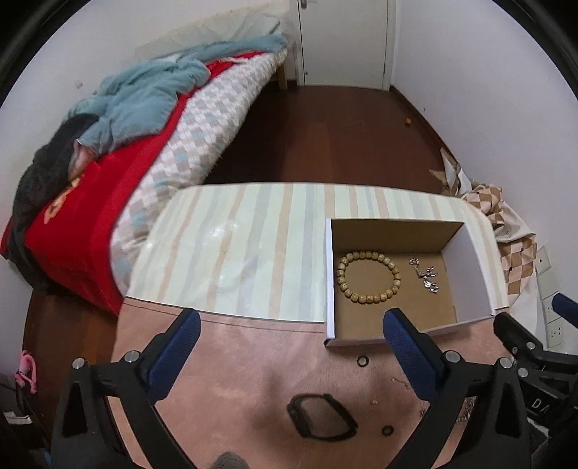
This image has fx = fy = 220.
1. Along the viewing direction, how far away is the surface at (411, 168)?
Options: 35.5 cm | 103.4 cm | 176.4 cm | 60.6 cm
103.4 cm
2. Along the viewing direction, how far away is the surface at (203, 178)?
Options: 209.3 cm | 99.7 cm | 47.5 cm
47.5 cm
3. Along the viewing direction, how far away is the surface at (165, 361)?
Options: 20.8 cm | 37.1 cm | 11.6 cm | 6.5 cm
6.5 cm
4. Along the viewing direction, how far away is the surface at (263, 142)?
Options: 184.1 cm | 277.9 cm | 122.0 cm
122.0 cm
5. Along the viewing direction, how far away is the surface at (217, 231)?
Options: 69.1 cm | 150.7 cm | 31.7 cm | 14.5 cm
31.7 cm
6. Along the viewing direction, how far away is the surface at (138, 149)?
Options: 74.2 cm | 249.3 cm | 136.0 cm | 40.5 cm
40.5 cm
